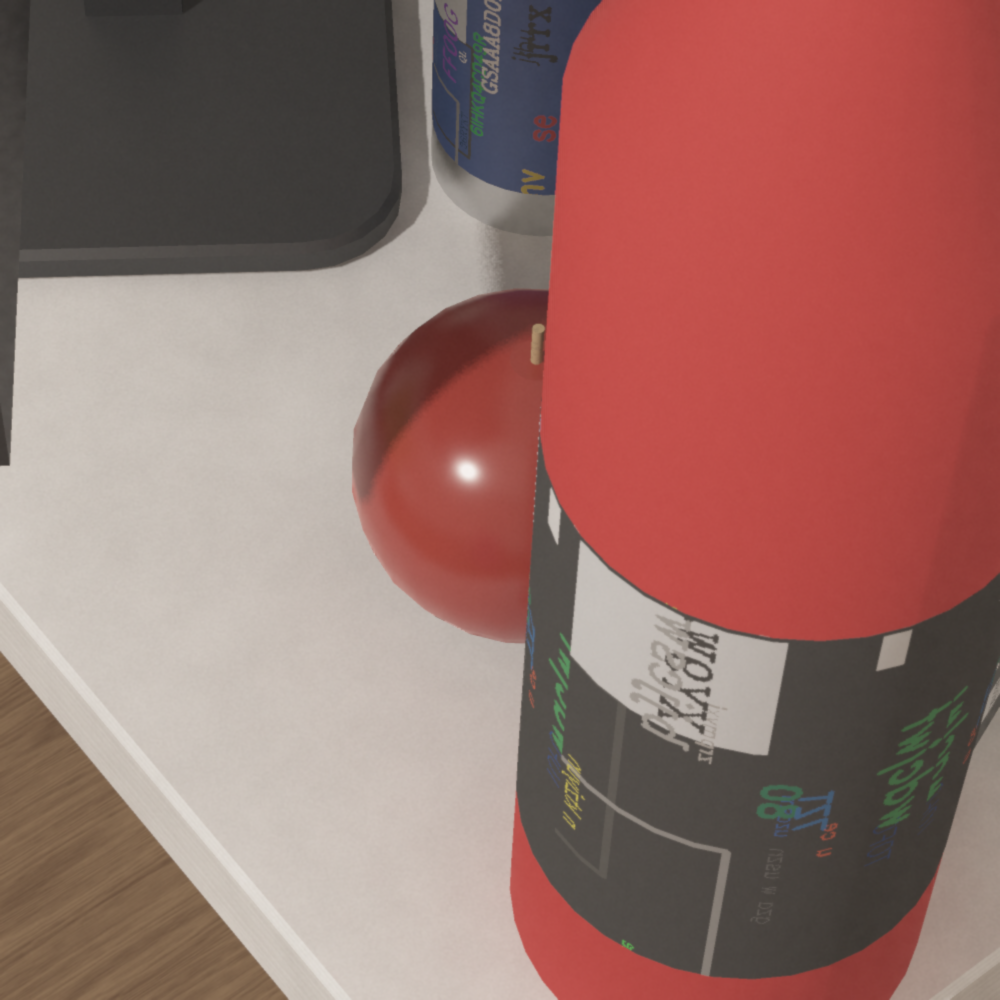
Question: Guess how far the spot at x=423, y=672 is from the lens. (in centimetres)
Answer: approximately 67.8 centimetres

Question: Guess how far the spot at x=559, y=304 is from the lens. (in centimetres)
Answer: approximately 48.3 centimetres

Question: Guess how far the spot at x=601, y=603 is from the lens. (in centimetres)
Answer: approximately 51.5 centimetres

